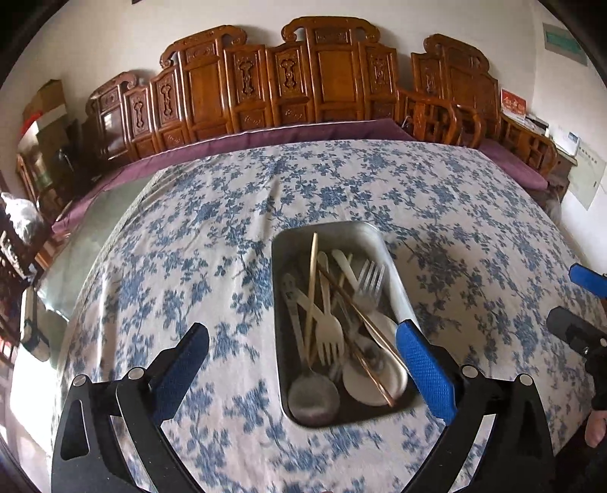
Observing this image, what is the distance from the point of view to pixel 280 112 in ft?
3.390

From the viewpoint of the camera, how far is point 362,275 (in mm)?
243

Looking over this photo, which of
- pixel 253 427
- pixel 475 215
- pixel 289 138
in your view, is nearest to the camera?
pixel 253 427

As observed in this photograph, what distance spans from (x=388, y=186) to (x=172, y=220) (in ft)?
1.367

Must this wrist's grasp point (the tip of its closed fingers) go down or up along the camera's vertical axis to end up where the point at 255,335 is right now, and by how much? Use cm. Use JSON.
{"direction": "down", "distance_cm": 4.8}

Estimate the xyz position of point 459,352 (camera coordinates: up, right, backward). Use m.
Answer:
(-0.102, 0.170, -0.197)

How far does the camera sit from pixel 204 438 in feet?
0.522

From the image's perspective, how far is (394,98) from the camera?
3.177 feet

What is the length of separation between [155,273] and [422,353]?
35.5cm

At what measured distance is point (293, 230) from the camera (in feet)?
0.868

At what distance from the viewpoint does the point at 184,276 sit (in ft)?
0.977

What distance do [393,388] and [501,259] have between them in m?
0.280

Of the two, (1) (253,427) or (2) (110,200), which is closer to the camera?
(1) (253,427)

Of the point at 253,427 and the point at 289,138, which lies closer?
the point at 253,427

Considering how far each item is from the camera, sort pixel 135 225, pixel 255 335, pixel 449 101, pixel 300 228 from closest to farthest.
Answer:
1. pixel 255 335
2. pixel 300 228
3. pixel 135 225
4. pixel 449 101

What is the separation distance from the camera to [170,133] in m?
1.039

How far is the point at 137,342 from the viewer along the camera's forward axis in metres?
0.229

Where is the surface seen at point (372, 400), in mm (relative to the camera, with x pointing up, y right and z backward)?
(-117, 57, -160)

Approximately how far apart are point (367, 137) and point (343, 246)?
31.37 inches

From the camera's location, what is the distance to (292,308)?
232 mm

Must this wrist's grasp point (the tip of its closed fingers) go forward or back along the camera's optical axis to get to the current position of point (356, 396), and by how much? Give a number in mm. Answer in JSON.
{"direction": "forward", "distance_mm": 38}

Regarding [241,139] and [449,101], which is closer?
[449,101]

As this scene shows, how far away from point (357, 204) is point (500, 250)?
26.6cm

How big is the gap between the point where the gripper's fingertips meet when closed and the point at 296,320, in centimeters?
9.5

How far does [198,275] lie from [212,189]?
23.3cm

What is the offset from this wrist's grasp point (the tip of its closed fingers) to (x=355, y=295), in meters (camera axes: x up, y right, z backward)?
(-0.004, 0.055, -0.109)

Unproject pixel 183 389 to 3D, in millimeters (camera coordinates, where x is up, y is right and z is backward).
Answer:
(-56, -51, -79)
